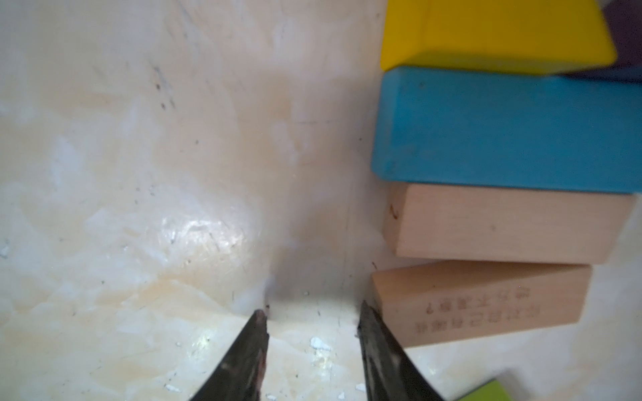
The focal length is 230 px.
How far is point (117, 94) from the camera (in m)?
0.073
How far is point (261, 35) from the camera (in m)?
0.069
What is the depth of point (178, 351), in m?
0.106
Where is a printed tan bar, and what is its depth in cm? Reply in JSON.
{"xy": [479, 305], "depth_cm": 8.4}
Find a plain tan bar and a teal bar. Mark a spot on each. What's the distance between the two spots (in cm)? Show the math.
Plain tan bar: pixel (503, 222), depth ≈ 7.4 cm
Teal bar: pixel (507, 128), depth ≈ 6.3 cm
Difference across the image ≈ 2.7 cm
Depth difference = 7.4 - 6.3 = 1.1 cm
Distance = √(difference across the image² + depth difference²) = √(2.7² + 1.1²) = 2.9 cm
